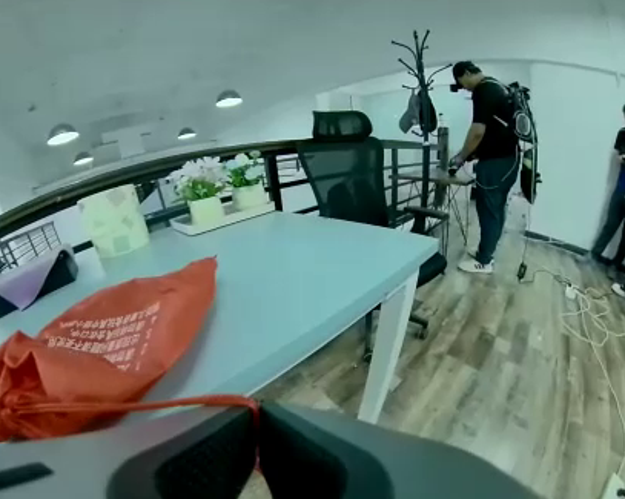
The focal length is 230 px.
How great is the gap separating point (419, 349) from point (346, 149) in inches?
43.82

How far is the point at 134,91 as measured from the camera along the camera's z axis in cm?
337.1

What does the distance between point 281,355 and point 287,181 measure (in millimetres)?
1212

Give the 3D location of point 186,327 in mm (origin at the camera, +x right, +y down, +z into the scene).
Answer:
(-115, 71, 183)

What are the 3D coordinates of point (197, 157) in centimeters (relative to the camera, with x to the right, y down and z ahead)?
(-46.7, -40.7, 88.7)

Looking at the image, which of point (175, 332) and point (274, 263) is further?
point (274, 263)

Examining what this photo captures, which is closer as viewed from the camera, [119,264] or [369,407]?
[119,264]

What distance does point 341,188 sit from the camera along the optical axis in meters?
1.26

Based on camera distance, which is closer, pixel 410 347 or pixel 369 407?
pixel 369 407

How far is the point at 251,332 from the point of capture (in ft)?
0.70

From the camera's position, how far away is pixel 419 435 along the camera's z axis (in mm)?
694

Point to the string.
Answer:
[143, 406]

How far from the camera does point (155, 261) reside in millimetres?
431

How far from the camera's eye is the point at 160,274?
0.37 m

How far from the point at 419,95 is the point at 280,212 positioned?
1.41m

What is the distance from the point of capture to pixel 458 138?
3.35 m

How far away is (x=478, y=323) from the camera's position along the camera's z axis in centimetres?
126.8

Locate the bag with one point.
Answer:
(89, 350)

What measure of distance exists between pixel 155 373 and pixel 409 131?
1859 mm
